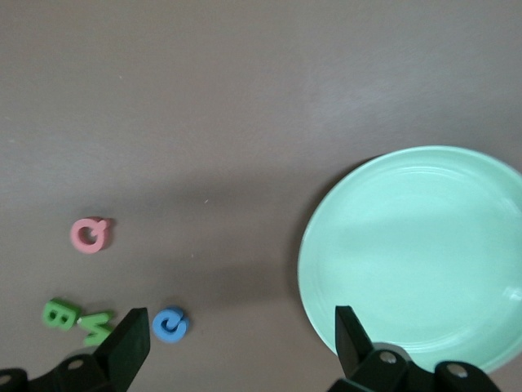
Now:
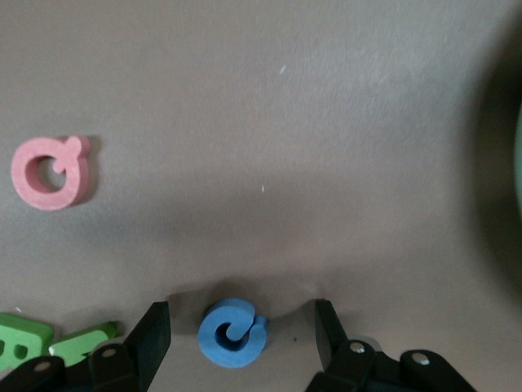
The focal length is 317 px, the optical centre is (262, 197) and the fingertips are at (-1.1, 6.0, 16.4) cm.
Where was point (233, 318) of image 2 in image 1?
[170, 317]
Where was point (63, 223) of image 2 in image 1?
[93, 259]
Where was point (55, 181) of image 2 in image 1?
[91, 238]
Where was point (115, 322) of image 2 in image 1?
[112, 310]
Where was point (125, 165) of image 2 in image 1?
[128, 234]
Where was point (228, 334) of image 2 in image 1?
[167, 325]
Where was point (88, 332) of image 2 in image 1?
[98, 313]
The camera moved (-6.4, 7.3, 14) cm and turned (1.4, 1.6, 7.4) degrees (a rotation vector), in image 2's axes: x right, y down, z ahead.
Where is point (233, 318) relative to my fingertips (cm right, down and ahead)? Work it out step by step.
In image 1: (170, 317)
Lens distortion: small
Without the rotation = (170, 317) rotated by (-1.4, -1.6, -7.4) degrees = (176, 339)
Shift in x = 176 - 233 = -57 px
Pixels from centre = 176 - 262 = -86 px
Depth = (focal length × move right - pixels from centre × move ahead) / shift = (317 × (-6.4) - (-86) × 14) / (-57) = (-2028.8 - (-1204)) / (-57) = -824.8 / (-57) = 14.5 cm
Right of the camera = (x - centre x) × depth / focal length = (233 - 262) × 14.5 / 317 = -1.3 cm
Down from the camera = (y - centre y) × depth / focal length = (318 - 197) × 14.5 / 317 = 5.5 cm
From the fingertips = (right, down, depth) - fingertips = (-1.3, 5.5, 14.5) - (-1.1, 6.0, 16.4) = (-0.2, -0.5, -1.9) cm
Between the fingers? yes
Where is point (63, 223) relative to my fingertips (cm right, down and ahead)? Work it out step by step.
In image 1: (93, 259)
Lens distortion: small
Without the rotation = (93, 259) rotated by (-1.4, -1.6, -7.4) degrees = (91, 290)
Shift in y = 290 - 223 = 67 px
Pixels from centre = 290 - 197 = 93 px
Depth = (focal length × move down - pixels from centre × move ahead) / shift = (317 × 7.3 - 93 × 14) / 67 = (2314.1 - 1302) / 67 = 1012.1 / 67 = 15.1 cm
Right of the camera = (x - centre x) × depth / focal length = (63 - 262) × 15.1 / 317 = -9.5 cm
Down from the camera = (y - centre y) × depth / focal length = (223 - 197) × 15.1 / 317 = 1.2 cm
From the fingertips = (right, down, depth) - fingertips = (-9.5, 1.2, 15.1) - (-1.1, 6.0, 16.4) = (-8.4, -4.8, -1.3) cm
Between the fingers? no
